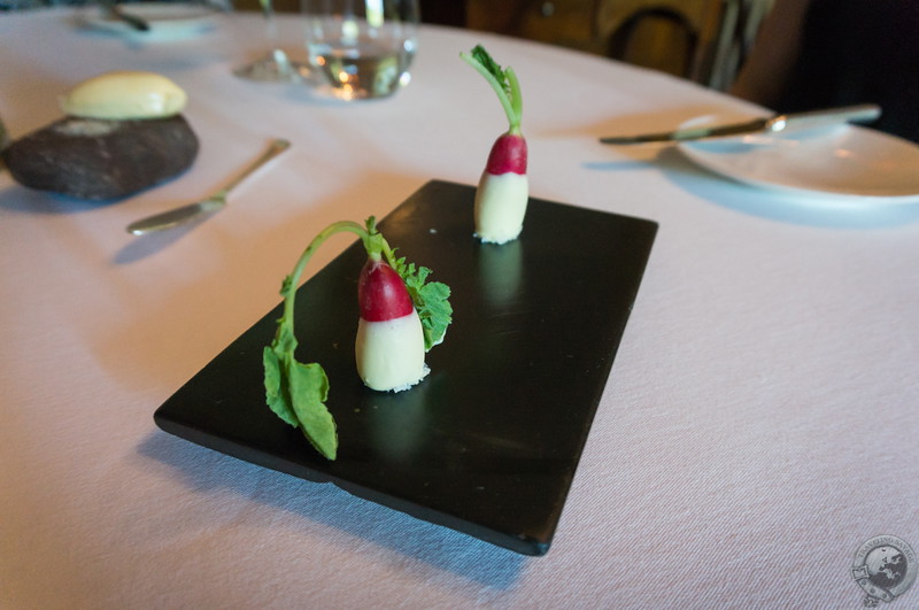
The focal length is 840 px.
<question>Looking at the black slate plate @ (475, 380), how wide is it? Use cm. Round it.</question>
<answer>approximately 14cm</answer>
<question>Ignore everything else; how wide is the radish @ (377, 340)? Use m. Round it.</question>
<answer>approximately 0.06m</answer>
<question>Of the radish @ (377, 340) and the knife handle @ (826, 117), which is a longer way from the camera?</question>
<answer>the knife handle</answer>
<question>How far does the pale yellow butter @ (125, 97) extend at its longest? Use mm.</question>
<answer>approximately 72mm</answer>
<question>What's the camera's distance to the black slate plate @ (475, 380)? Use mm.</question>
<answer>approximately 329mm</answer>
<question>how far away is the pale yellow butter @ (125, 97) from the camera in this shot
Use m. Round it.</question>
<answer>approximately 0.49m</answer>
